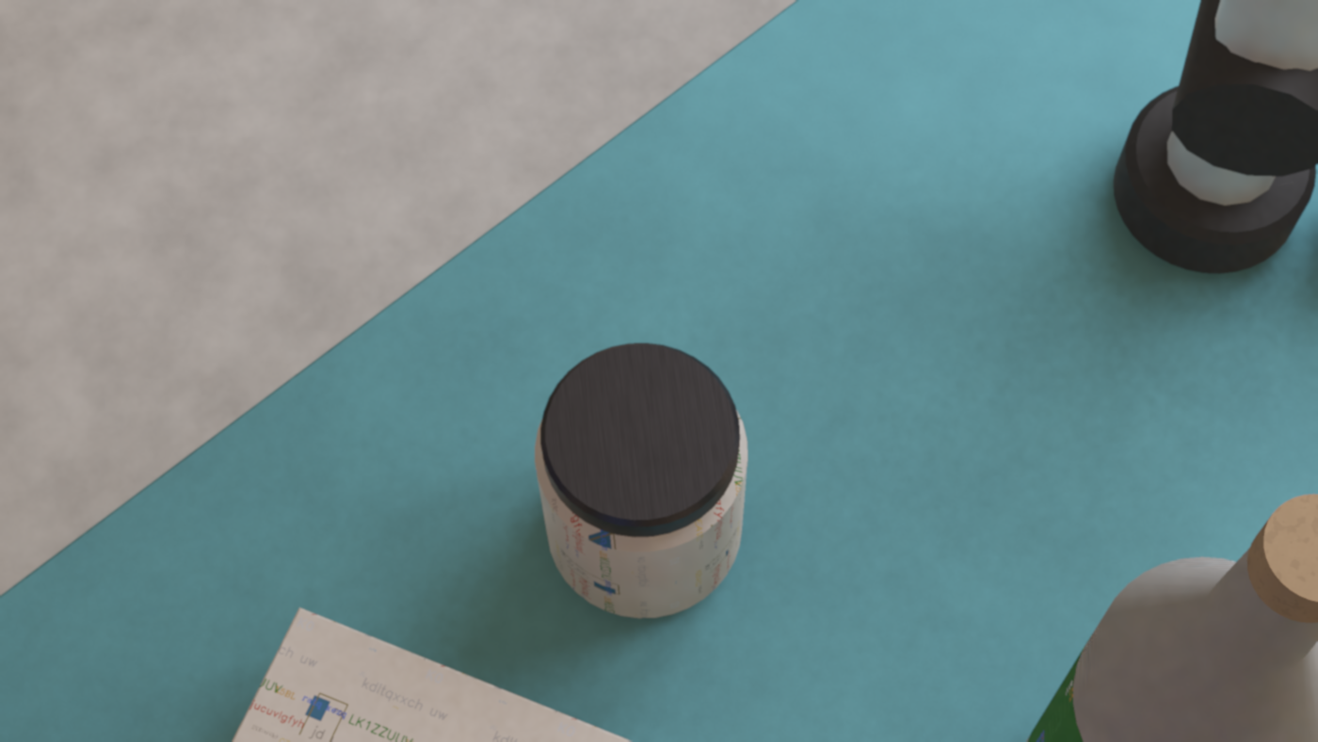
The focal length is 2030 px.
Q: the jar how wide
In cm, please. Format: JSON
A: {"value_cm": 7.8}
